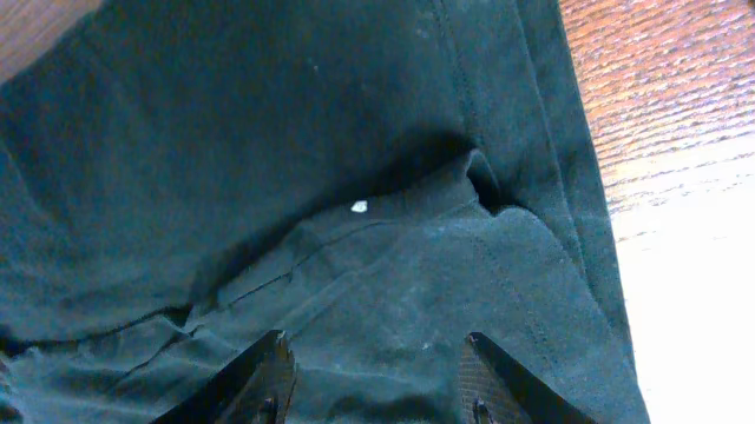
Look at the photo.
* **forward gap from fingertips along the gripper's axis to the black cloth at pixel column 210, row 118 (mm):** 97
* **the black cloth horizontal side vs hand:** left
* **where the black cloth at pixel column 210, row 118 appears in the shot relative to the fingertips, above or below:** above
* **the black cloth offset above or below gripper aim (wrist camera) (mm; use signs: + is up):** 39
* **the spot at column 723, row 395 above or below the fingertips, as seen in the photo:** below
